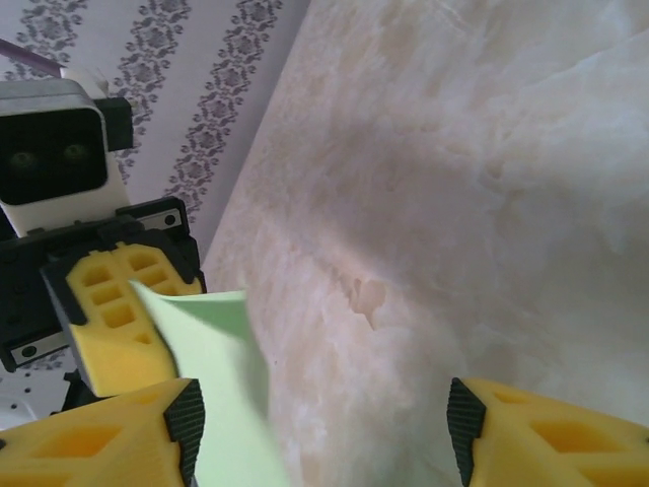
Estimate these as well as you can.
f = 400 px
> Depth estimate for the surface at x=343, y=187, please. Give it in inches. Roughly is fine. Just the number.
13
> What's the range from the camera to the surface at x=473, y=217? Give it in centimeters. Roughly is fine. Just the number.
20
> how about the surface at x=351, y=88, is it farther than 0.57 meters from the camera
nope
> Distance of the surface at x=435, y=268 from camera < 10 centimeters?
nope
